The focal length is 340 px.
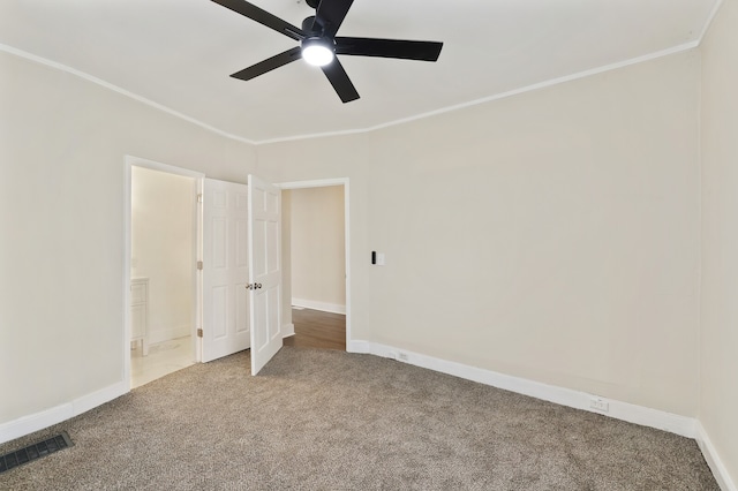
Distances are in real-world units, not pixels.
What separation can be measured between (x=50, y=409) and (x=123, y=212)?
1.58 m

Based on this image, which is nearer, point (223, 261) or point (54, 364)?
point (54, 364)

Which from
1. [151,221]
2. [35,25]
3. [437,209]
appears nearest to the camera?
[35,25]

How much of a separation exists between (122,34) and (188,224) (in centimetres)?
301

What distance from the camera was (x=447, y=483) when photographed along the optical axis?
1.88m

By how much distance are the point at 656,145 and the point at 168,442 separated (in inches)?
155

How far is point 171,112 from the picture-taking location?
341 cm

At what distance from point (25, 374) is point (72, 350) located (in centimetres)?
28

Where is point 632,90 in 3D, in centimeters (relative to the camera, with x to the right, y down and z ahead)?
(193, -114, 250)

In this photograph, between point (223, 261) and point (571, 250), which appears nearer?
point (571, 250)

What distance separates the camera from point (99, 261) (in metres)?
2.82

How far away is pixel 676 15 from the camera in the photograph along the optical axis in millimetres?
2016

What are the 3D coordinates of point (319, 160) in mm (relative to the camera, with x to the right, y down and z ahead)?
(-602, -1041, 4184)

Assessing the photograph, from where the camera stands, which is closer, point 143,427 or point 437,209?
point 143,427

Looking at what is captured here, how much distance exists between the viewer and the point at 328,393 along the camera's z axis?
2.98 metres

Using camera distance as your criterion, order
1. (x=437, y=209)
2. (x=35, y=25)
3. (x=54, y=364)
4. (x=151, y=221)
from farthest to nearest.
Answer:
1. (x=151, y=221)
2. (x=437, y=209)
3. (x=54, y=364)
4. (x=35, y=25)

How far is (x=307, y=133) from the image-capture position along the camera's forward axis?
414 cm

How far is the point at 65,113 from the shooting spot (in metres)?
2.60

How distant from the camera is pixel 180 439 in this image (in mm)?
2299

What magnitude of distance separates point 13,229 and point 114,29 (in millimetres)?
1523

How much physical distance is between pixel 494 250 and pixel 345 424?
194cm

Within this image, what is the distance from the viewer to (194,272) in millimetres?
3807

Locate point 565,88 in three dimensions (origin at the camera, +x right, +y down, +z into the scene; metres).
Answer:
(1.60, -1.28, 2.78)
